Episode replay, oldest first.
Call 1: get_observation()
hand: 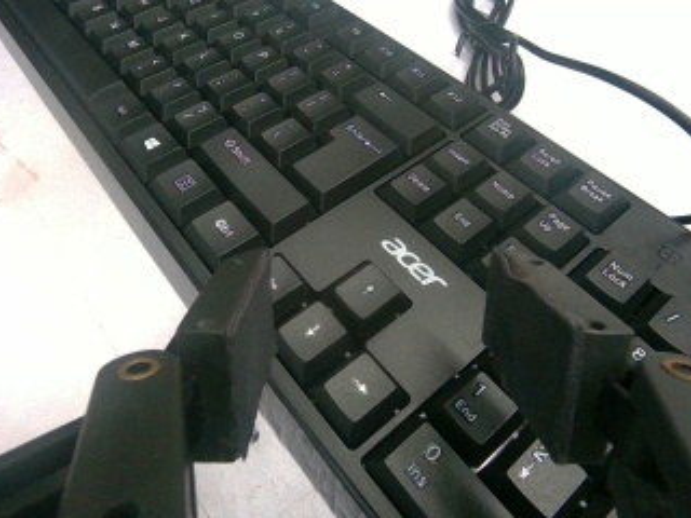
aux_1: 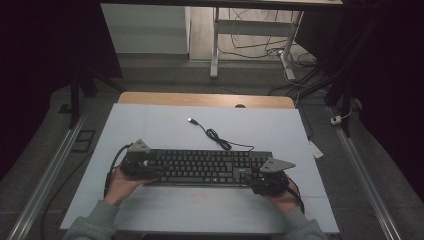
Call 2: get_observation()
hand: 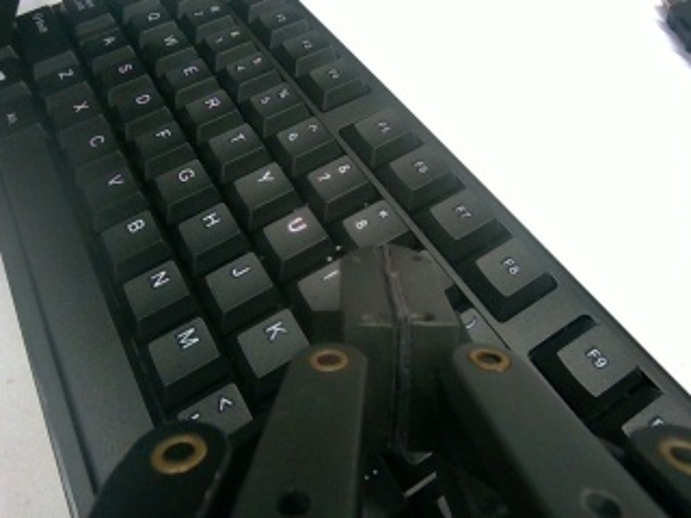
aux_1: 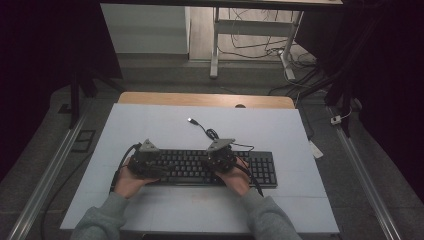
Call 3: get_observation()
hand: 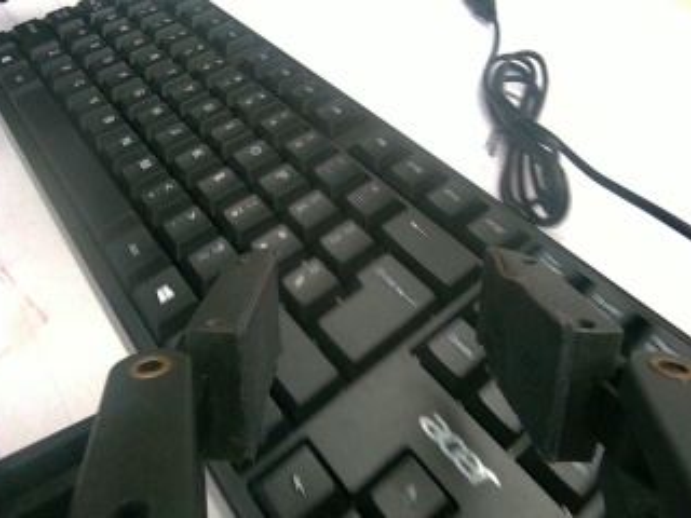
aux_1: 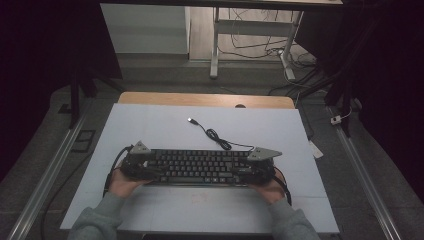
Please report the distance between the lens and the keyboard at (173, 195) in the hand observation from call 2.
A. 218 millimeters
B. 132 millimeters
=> B. 132 millimeters
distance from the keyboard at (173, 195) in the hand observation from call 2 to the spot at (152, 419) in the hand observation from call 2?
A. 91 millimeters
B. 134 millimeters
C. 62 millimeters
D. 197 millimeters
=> C. 62 millimeters
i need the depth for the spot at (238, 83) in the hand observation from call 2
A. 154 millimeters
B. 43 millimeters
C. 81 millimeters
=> A. 154 millimeters
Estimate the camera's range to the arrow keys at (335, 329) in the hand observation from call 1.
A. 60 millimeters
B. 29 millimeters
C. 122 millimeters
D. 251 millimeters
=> C. 122 millimeters
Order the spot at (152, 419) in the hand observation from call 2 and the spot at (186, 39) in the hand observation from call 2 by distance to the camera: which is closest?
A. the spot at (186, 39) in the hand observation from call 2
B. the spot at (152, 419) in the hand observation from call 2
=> B. the spot at (152, 419) in the hand observation from call 2
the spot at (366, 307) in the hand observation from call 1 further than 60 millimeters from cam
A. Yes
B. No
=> A. Yes
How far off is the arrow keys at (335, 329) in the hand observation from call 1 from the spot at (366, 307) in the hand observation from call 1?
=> 10 millimeters
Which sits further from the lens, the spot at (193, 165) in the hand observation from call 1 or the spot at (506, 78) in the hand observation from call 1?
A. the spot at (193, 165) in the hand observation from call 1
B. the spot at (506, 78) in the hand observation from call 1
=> B. the spot at (506, 78) in the hand observation from call 1
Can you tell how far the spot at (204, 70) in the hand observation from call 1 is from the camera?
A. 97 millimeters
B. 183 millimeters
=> B. 183 millimeters
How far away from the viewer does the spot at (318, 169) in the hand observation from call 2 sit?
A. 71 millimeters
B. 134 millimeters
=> B. 134 millimeters
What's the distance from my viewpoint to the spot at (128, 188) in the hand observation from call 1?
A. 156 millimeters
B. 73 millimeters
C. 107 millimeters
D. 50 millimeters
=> A. 156 millimeters
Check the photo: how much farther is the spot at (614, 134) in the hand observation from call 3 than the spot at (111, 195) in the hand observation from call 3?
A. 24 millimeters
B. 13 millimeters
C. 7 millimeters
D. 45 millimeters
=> D. 45 millimeters
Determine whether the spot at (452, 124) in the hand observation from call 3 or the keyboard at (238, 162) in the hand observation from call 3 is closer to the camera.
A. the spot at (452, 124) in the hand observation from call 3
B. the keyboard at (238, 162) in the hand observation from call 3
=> B. the keyboard at (238, 162) in the hand observation from call 3
